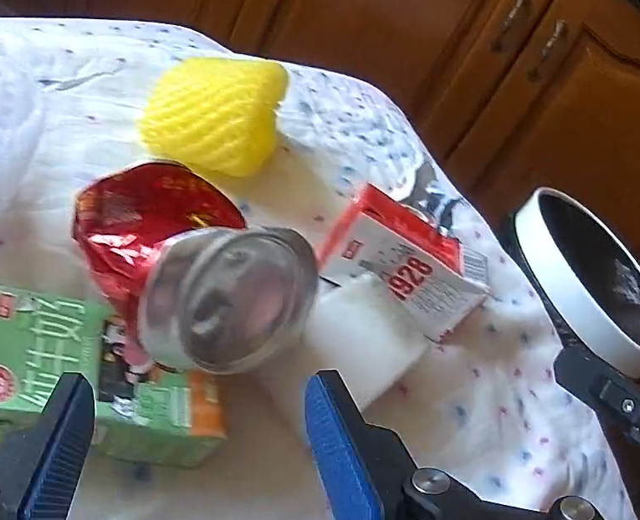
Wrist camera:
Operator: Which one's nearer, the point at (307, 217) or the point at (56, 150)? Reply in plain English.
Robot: The point at (56, 150) is closer to the camera.
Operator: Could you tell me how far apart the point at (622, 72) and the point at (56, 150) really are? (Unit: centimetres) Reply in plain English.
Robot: Just about 76.4 cm.
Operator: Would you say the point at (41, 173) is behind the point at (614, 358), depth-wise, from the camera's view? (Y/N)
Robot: N
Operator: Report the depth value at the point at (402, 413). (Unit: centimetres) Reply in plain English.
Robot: Depth: 24.2 cm.
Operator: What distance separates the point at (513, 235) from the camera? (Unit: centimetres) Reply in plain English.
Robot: Its depth is about 43.2 cm.
